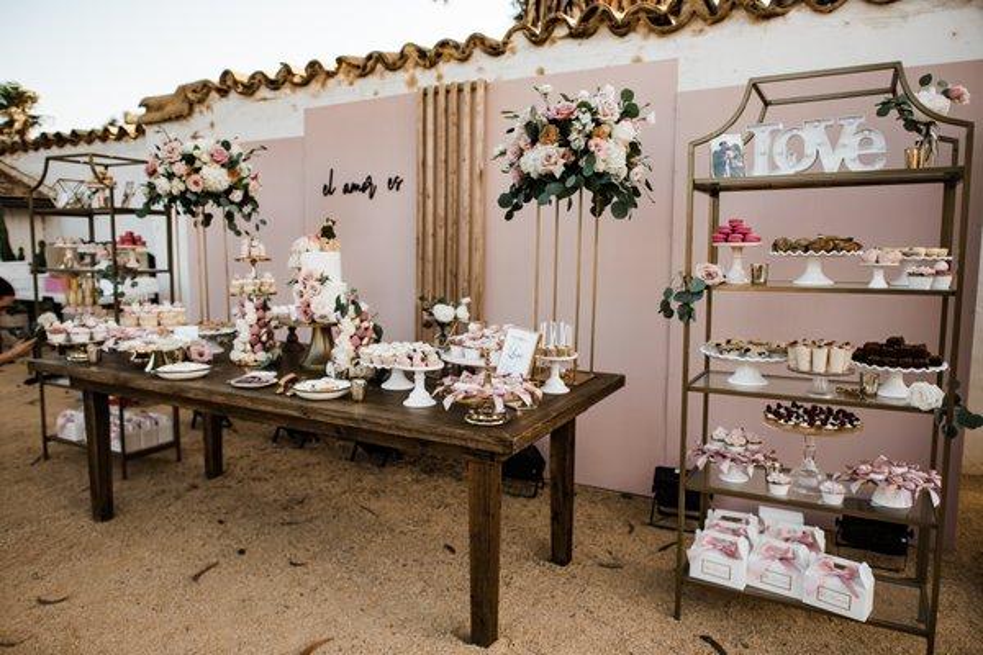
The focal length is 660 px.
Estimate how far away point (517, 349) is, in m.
2.898
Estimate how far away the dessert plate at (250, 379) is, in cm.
310.4
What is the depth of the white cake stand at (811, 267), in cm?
276.6
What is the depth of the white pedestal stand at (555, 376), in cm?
297.3
